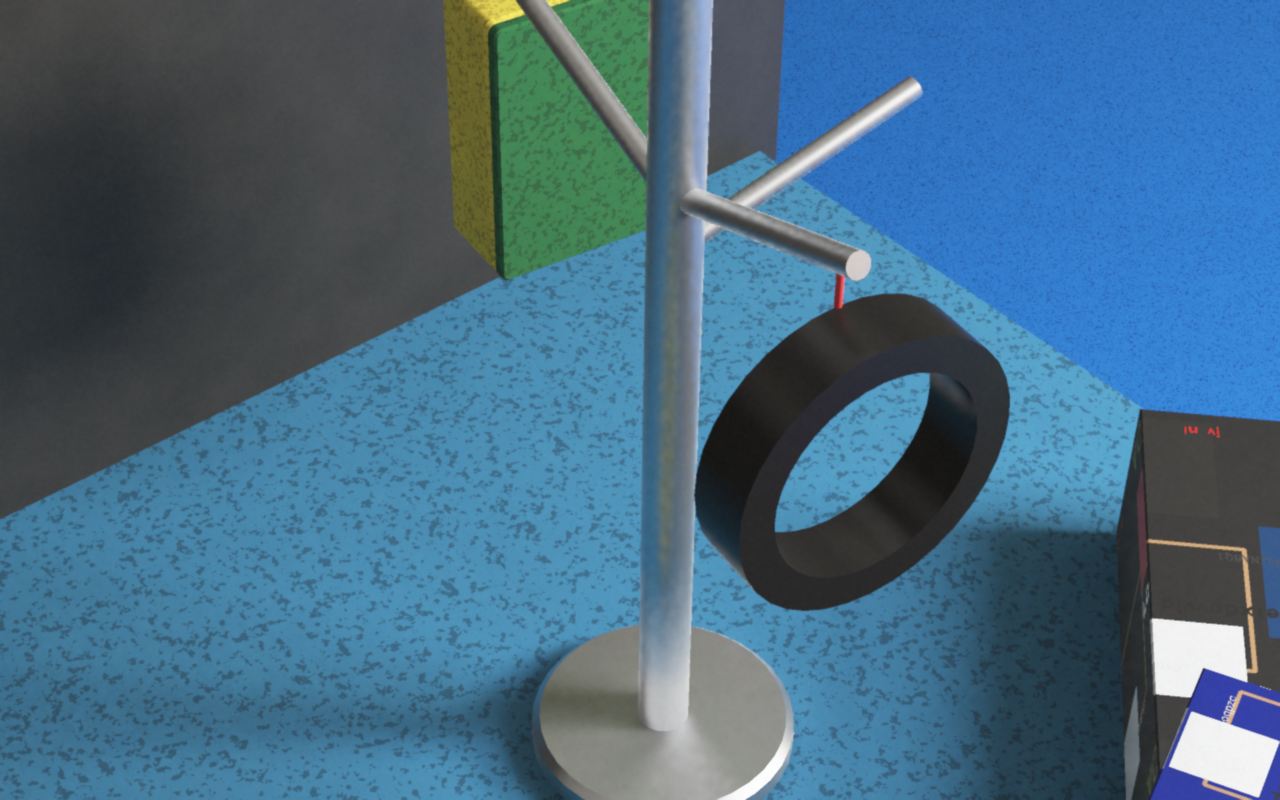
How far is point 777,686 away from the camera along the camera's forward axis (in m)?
0.96

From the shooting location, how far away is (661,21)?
741mm

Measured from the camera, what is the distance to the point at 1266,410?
2.08 m

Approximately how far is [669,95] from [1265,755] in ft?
0.90

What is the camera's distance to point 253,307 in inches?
42.69

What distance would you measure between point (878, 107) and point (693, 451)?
0.14 metres

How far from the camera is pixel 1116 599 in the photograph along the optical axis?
40.23 inches

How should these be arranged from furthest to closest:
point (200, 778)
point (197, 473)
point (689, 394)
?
point (197, 473) → point (200, 778) → point (689, 394)

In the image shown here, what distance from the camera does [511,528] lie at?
105.0 centimetres

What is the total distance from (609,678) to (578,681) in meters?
0.01

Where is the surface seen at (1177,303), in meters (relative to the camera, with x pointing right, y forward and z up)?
(0.478, 2.190, 0.086)

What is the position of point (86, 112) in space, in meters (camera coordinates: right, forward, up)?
(-0.218, 0.968, 0.113)

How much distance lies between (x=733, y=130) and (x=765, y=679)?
0.37 m

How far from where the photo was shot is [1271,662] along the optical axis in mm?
899

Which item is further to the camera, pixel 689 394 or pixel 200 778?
pixel 200 778

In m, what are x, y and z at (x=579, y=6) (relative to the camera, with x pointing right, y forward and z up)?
(-0.021, 0.873, 0.140)

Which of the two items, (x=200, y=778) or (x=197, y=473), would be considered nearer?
(x=200, y=778)

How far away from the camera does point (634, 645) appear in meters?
0.98

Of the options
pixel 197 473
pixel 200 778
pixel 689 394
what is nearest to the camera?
pixel 689 394

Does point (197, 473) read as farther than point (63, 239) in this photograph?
Yes

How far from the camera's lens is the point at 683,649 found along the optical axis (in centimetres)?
92.0

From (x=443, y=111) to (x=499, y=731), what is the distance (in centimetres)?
29.4

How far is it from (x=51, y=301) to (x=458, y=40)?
0.23m
